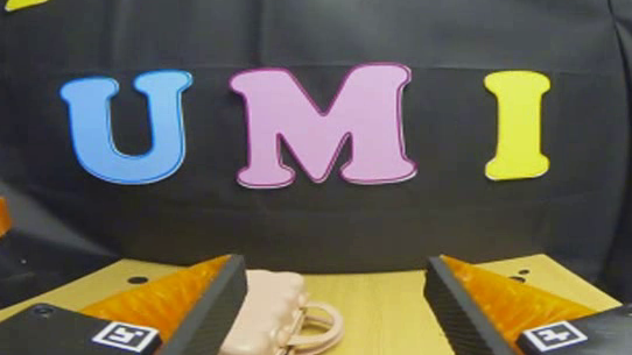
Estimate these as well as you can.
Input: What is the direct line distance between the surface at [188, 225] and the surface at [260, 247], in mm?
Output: around 177 mm
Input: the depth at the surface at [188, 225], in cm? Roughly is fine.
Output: around 77 cm
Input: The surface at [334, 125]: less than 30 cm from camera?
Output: no
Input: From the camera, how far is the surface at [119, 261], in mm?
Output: around 814 mm
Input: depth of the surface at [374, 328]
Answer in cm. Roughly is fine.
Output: around 56 cm
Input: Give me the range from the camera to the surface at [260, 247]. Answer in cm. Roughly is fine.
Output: around 78 cm
